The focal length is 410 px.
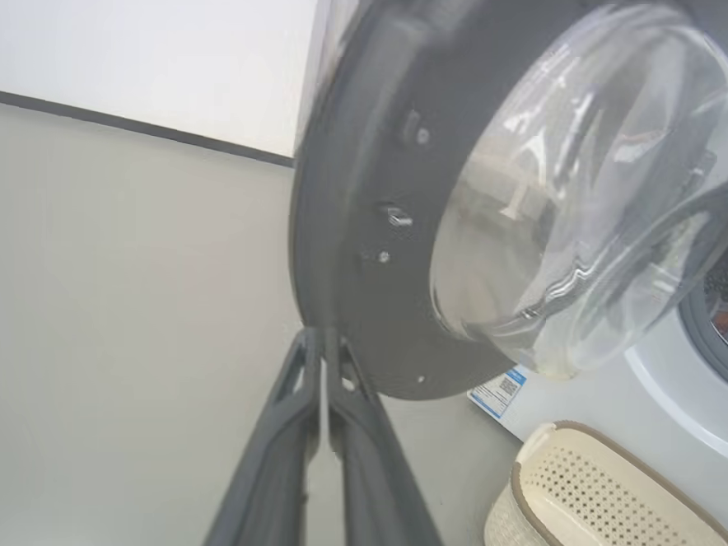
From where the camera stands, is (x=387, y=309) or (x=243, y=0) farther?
(x=243, y=0)

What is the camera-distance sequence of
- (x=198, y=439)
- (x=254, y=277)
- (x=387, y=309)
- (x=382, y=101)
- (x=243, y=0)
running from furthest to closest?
(x=243, y=0) → (x=254, y=277) → (x=198, y=439) → (x=387, y=309) → (x=382, y=101)

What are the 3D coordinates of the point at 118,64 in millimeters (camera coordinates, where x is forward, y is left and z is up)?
(1265, 827, 704)

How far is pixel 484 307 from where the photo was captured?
0.922 ft

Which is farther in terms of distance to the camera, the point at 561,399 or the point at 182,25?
the point at 182,25

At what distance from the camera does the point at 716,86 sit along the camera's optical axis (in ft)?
0.774

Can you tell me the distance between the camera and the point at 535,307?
0.280 m

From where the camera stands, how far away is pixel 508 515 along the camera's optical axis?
0.505 m

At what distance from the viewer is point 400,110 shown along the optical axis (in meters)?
0.183

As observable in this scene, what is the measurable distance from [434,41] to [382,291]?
0.450ft

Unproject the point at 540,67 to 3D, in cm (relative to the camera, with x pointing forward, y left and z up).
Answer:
(20.4, -8.8, 10.3)

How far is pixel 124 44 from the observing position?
1235 mm

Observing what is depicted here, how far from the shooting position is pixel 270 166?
1.501 meters

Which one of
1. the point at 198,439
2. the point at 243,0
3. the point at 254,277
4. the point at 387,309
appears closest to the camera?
the point at 387,309

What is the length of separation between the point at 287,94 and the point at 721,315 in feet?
4.178

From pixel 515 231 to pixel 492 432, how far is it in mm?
581

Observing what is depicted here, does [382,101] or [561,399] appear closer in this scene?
[382,101]

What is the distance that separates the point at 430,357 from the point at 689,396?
16.12 inches

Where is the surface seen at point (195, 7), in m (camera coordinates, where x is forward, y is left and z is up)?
(1.201, 0.531, 0.840)

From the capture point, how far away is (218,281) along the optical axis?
86.2 centimetres

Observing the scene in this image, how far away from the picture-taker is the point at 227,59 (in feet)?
4.218

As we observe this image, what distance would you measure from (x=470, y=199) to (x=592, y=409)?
0.511 meters

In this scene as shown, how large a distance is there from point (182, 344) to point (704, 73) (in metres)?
0.728
